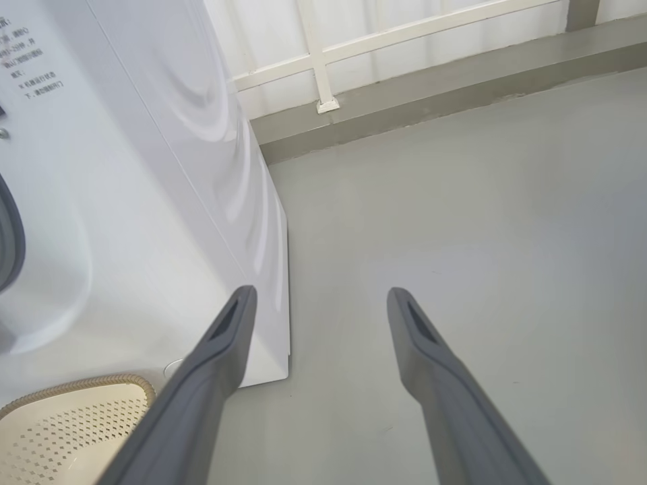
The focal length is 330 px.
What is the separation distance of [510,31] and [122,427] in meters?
1.30

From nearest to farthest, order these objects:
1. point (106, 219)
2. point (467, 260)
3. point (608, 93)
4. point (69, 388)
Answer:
point (106, 219)
point (69, 388)
point (467, 260)
point (608, 93)

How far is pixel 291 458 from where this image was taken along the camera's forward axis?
1.286 ft

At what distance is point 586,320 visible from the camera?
420 mm

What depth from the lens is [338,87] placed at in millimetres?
985

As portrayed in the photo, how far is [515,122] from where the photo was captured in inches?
31.55

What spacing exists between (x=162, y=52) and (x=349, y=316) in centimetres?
41.6

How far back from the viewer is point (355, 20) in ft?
2.77

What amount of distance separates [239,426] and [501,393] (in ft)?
1.09

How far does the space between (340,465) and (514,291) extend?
33.3 centimetres

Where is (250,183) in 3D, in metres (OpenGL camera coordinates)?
(-0.111, 0.090, -0.495)

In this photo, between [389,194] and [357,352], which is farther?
[389,194]

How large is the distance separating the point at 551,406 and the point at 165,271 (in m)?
0.43

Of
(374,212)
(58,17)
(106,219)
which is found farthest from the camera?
(374,212)

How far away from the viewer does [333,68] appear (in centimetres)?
94.7

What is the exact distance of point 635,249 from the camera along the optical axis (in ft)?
1.55

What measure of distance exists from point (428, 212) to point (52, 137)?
0.59m

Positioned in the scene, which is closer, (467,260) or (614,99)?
(467,260)

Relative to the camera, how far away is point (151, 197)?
0.824 ft

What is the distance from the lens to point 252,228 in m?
0.45

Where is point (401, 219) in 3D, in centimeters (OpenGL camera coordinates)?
(15.4, 4.6, -65.4)

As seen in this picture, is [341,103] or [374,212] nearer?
[374,212]

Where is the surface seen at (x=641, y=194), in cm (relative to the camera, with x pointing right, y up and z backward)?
(53.0, 8.0, -54.3)
